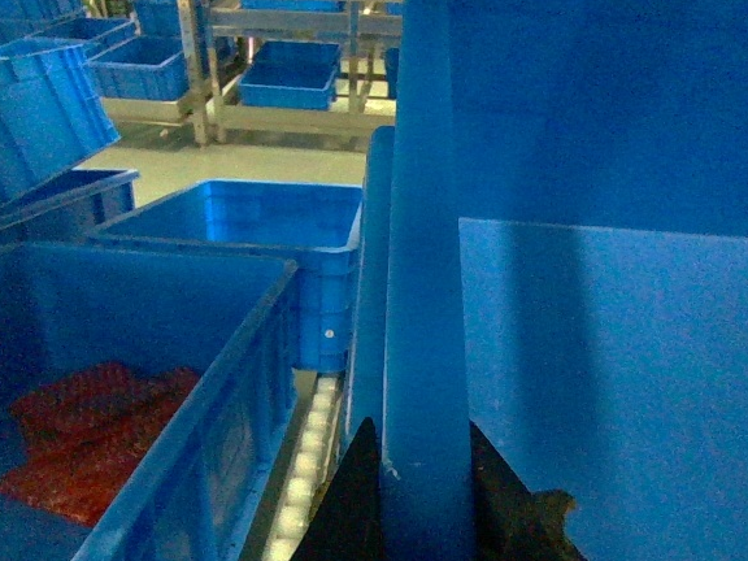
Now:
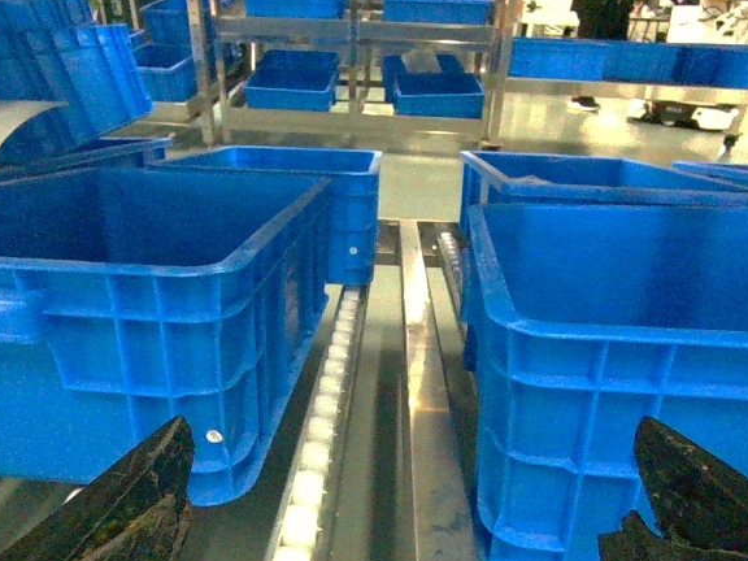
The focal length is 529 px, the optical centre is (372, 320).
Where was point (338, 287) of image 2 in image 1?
[312, 374]
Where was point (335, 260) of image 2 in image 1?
[308, 344]
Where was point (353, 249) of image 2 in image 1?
[329, 333]
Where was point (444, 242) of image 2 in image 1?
hidden
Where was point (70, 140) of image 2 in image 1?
[3, 198]
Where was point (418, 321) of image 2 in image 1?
hidden
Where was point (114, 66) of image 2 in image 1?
[66, 97]
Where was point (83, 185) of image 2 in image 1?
[7, 264]
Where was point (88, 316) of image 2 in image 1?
out of view
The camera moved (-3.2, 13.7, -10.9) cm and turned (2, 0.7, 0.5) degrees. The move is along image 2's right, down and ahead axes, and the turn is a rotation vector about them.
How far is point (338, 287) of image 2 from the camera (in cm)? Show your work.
Same point in image 1: (312, 374)
Lens distortion: small
With the camera's turn undone = (312, 374) rotated by (-2, -0.7, -0.5) degrees = (306, 393)
Disparity in y = 393 - 287 = 106 px
Pixels from centre = 393 - 320 = 73 px
Depth = (focal length * move down - pixels from centre * move ahead) / disparity = (529 * 13.7 - 73 * (-10.9)) / 106 = (7247.3 - (-795.7)) / 106 = 8043 / 106 = 75.9 cm
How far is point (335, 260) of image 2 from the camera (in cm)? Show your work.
Same point in image 1: (308, 344)
Lens distortion: small
With the camera's turn undone = (308, 344) rotated by (-2, -0.7, -0.5) degrees = (302, 363)
Disparity in y = 363 - 260 = 103 px
Pixels from centre = 363 - 320 = 43 px
Depth = (focal length * move down - pixels from centre * move ahead) / disparity = (529 * 13.7 - 43 * (-10.9)) / 103 = (7247.3 - (-468.7)) / 103 = 7716 / 103 = 74.9 cm
